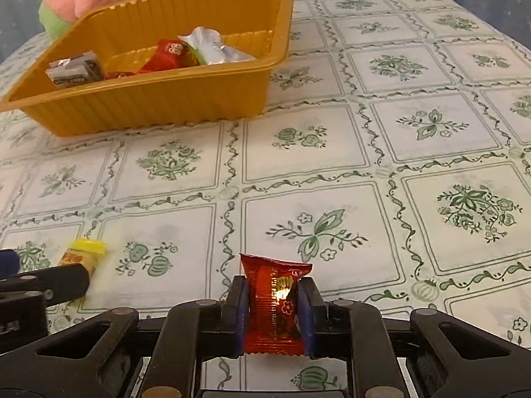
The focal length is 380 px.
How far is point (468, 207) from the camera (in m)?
0.202
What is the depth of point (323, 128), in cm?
27.2
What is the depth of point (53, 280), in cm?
15.6
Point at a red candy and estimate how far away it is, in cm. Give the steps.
Position in the image: (273, 309)
Opposite edges: (276, 259), (276, 355)
Span in the image = 355 - 259 = 96 px
Physical span ≈ 3.7 cm
Distance from the camera = focal length · physical span / span in the image = 380 · 3.7 / 96 = 14.6 cm
